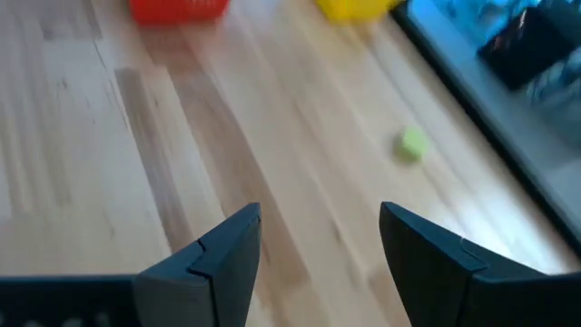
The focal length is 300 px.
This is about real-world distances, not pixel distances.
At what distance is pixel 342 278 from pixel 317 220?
5.2 cm

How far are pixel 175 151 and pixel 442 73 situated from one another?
388 millimetres

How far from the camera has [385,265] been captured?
0.259 m

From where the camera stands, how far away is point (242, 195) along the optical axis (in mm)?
246

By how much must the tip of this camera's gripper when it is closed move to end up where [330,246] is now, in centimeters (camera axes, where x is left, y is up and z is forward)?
(-1.9, -5.2, 14.2)

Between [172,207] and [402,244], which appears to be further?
[172,207]

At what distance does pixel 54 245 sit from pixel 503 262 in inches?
9.25

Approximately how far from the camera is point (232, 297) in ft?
0.242

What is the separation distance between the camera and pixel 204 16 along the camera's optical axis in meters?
0.317

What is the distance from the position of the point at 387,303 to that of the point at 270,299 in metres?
0.099

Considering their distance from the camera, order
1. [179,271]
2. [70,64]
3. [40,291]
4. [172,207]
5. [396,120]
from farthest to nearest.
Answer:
[396,120]
[70,64]
[172,207]
[179,271]
[40,291]

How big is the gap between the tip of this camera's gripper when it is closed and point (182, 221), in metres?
0.148

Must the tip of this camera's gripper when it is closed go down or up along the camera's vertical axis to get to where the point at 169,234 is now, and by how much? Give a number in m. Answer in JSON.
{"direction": "down", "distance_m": 0.033}

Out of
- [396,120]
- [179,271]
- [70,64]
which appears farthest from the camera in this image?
[396,120]

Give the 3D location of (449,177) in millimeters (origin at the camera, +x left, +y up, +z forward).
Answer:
(-179, -16, 344)

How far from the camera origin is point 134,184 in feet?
0.722

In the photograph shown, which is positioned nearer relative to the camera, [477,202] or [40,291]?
[40,291]

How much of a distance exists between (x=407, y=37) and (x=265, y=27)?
0.790 ft

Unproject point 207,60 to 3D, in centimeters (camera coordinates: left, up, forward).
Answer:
(9.2, 10.7, 30.4)

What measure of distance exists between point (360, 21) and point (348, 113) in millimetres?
192

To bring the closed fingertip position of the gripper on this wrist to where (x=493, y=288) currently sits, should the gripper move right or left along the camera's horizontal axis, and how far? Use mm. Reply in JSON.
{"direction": "right", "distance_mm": 25}

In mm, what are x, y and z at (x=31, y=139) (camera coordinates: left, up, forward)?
(191, 18, 210)

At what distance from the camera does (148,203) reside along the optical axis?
0.713 ft

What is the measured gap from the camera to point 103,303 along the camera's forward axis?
0.036 metres

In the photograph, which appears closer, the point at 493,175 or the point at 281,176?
the point at 281,176

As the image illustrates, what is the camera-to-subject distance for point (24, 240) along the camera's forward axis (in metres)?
0.181

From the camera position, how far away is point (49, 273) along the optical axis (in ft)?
0.583
